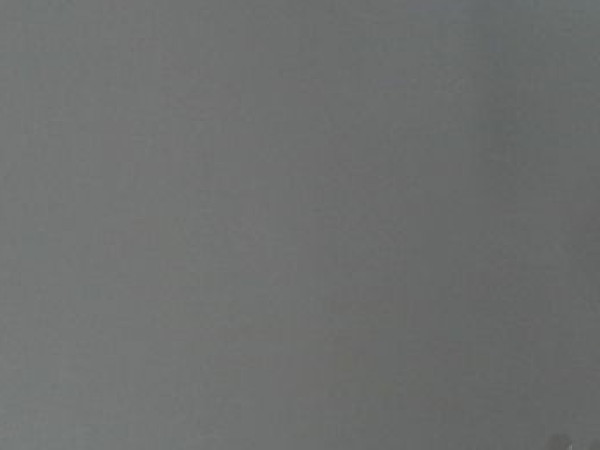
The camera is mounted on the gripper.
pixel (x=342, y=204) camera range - 373 millimeters
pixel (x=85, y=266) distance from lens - 360 millimeters
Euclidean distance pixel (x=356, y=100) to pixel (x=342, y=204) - 49 millimeters
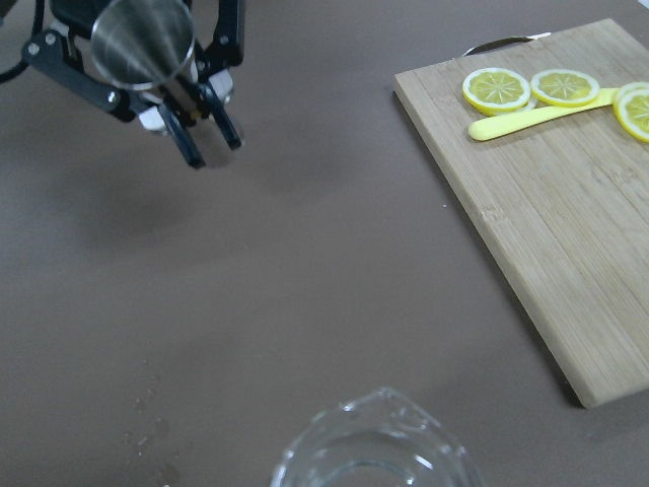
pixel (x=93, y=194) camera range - 424 millimeters
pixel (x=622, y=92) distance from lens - 402 millimeters
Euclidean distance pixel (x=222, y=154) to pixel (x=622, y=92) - 357 millimeters
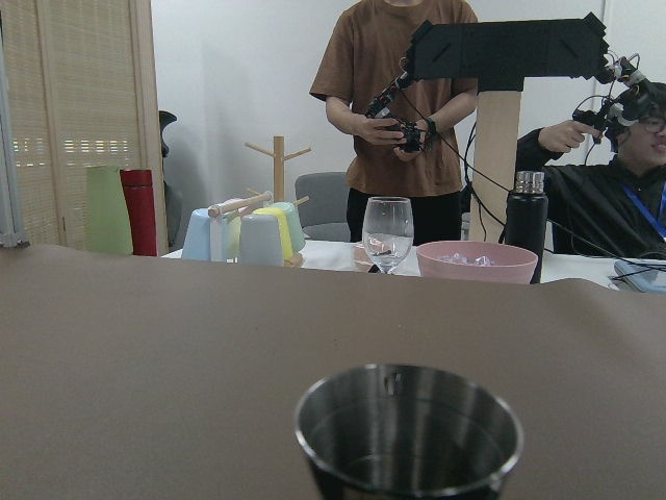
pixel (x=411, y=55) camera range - 1163 millimeters
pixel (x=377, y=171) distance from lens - 1570 millimeters
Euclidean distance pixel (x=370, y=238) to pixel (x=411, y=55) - 657 millimeters
